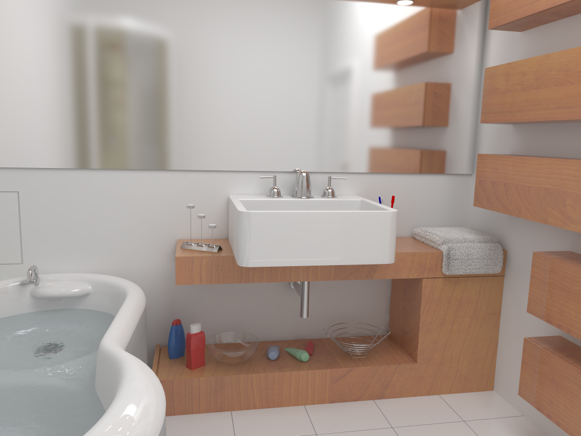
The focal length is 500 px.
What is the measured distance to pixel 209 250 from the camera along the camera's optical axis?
7.19 feet

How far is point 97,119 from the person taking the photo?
226 centimetres

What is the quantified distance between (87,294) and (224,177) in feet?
2.68

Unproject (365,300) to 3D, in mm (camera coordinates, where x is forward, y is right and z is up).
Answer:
(2666, 395, -437)

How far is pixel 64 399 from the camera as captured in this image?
1460 millimetres

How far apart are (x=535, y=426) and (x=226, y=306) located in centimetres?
150

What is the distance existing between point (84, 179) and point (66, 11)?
728mm

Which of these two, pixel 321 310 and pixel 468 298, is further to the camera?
pixel 321 310

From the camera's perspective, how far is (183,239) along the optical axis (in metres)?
2.43

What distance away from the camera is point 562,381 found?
5.90 feet

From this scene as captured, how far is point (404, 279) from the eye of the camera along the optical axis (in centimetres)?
251

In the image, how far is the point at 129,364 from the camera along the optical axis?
1.25 m

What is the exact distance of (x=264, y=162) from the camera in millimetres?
2439

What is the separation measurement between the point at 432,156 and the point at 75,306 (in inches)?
73.6

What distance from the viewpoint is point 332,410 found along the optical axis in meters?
2.27

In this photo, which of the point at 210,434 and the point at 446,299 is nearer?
the point at 210,434

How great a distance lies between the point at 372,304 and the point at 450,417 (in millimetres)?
673

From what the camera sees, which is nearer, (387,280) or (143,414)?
(143,414)

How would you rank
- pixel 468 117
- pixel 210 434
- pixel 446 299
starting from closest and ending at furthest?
pixel 210 434 → pixel 446 299 → pixel 468 117

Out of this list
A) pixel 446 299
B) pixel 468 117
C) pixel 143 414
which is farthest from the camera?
pixel 468 117

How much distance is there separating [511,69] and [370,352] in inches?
56.6

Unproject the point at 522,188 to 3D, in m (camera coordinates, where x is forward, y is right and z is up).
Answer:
(2.01, 0.93, 0.12)

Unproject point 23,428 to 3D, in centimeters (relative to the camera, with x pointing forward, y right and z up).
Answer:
(131, -69, -55)
